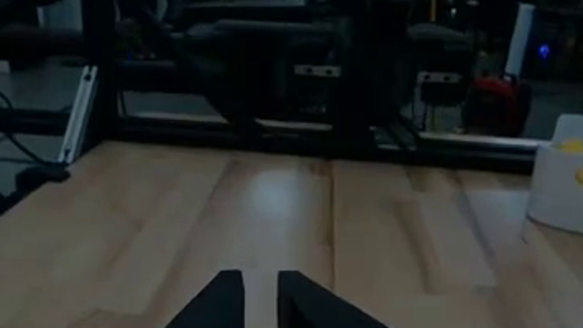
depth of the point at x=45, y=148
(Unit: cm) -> 70.4 cm
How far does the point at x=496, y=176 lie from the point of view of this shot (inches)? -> 28.9 in
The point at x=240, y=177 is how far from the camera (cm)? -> 65.5 cm
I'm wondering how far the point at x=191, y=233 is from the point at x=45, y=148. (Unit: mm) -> 333 mm
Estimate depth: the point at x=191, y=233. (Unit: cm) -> 49.9 cm
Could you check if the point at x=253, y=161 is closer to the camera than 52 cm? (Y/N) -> N
